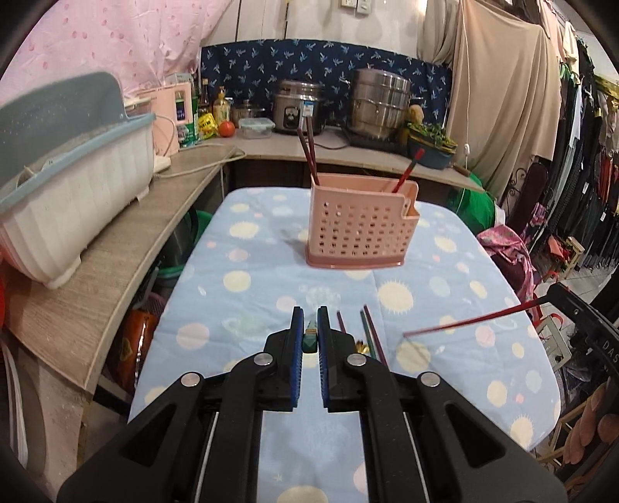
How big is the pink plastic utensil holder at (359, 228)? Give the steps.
Physical size ~ 16.1 cm
Opposite edges: (359, 268), (367, 176)
Size in the image = sqrt((367 - 359)**2 + (268 - 176)**2) = 92 px
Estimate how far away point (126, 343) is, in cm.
35.2
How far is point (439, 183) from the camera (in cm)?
94.6
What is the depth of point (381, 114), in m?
0.862
